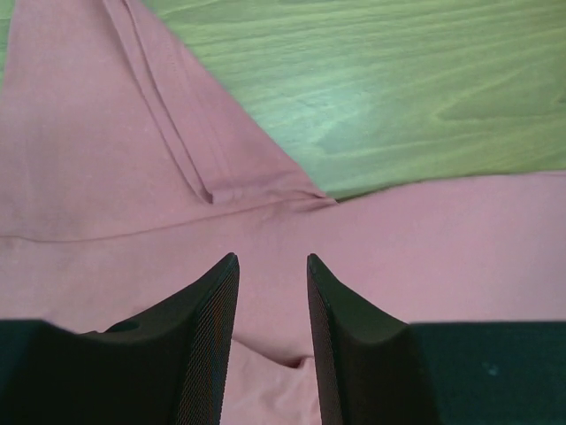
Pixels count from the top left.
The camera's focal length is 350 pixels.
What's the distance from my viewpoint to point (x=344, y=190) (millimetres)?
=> 266 millimetres
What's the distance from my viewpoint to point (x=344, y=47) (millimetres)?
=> 243 millimetres
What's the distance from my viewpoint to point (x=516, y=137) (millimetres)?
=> 305 millimetres
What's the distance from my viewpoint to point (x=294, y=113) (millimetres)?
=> 243 millimetres
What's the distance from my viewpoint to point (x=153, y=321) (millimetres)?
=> 78 millimetres
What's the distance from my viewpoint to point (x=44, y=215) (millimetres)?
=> 210 millimetres
